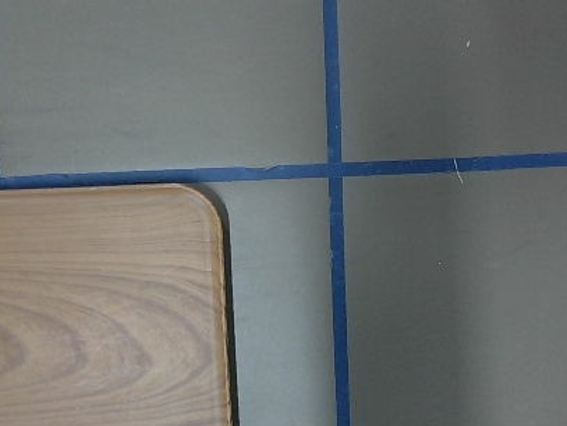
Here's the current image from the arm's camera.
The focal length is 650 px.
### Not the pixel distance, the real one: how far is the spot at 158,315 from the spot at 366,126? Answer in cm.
They're about 20.1 centimeters apart.

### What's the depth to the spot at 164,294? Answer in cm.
Maybe 47.3 centimeters.

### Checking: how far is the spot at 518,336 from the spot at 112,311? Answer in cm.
Just about 29.5 centimeters.

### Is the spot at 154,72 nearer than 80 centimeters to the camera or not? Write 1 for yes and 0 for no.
1

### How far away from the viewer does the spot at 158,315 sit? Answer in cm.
That's 47.4 centimeters.

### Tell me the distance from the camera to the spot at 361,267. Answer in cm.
Its depth is about 46.9 centimeters.

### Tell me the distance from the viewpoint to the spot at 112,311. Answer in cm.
It's about 47.5 centimeters away.

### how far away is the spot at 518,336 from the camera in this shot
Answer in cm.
47.0 centimeters from the camera.

